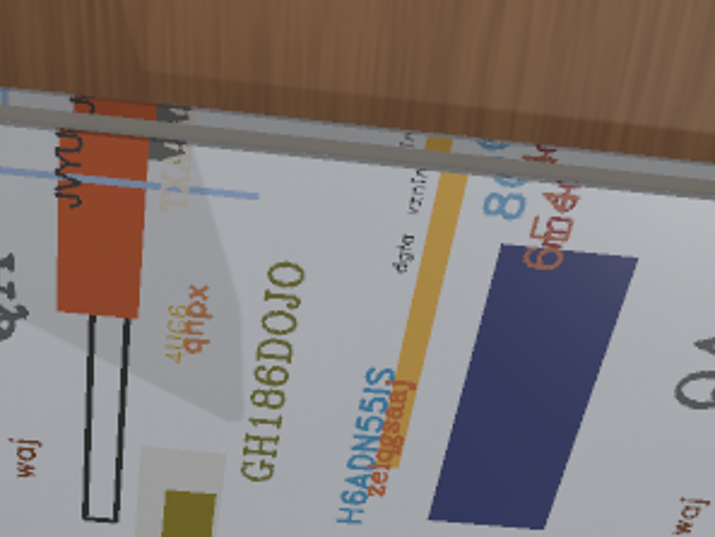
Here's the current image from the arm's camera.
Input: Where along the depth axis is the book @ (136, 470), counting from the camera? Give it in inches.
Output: The depth is 4.6 in.
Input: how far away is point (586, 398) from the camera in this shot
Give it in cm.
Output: Somewhere near 11.8 cm.
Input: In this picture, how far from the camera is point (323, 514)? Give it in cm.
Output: Roughly 12.3 cm.
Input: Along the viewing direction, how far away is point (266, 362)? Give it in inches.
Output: It's roughly 4.4 in from the lens.
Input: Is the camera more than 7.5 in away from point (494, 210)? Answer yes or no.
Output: No.
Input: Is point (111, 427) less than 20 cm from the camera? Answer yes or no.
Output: Yes.
